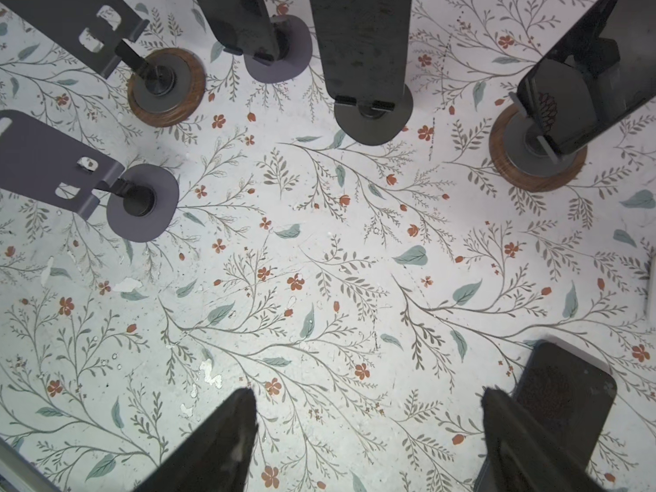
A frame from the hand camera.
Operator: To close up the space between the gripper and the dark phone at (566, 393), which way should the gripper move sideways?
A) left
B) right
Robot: B
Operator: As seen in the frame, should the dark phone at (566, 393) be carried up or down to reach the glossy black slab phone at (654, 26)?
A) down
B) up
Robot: B
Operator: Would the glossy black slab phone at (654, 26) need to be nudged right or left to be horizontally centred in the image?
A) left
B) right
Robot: A
